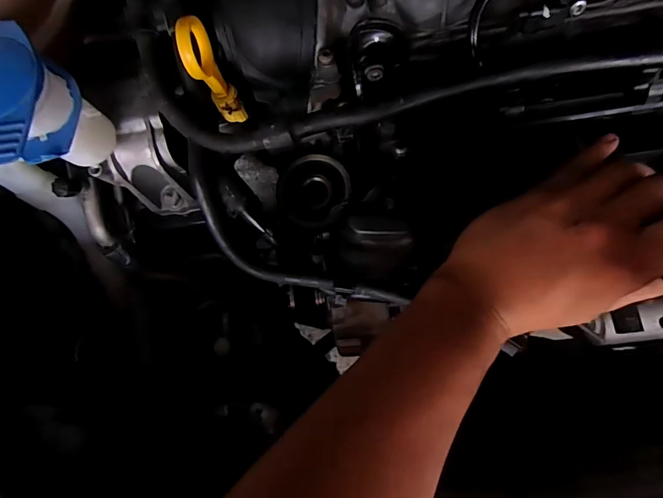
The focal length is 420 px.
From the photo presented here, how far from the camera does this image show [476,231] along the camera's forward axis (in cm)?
25.7

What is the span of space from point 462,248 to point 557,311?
0.06m

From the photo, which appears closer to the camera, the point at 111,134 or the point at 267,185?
the point at 111,134

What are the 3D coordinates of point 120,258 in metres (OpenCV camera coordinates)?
(-0.224, 0.009, 0.447)

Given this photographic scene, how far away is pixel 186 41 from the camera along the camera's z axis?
0.868ft

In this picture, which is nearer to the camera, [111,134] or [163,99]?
[163,99]

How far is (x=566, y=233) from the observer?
0.21 metres

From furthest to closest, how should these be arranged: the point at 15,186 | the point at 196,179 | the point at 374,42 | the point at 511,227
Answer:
the point at 15,186
the point at 196,179
the point at 374,42
the point at 511,227

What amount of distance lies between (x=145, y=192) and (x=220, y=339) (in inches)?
6.82

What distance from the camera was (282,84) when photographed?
320 mm

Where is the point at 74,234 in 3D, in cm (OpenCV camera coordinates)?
(-28.7, -1.7, 46.8)

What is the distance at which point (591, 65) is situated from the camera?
0.26 meters

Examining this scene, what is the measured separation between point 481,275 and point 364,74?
0.18 metres

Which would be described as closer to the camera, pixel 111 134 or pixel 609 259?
pixel 609 259

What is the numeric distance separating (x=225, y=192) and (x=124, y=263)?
17.1cm

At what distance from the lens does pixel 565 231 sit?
213 mm

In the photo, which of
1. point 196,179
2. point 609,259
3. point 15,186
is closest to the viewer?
point 609,259

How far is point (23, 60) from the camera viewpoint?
262 mm

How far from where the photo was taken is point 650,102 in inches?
10.79

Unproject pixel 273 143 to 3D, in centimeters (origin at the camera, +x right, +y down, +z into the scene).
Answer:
(-4.0, -7.3, 28.7)

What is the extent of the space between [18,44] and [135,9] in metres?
0.08

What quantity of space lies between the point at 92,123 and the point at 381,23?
0.752 ft

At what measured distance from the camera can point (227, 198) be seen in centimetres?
35.9
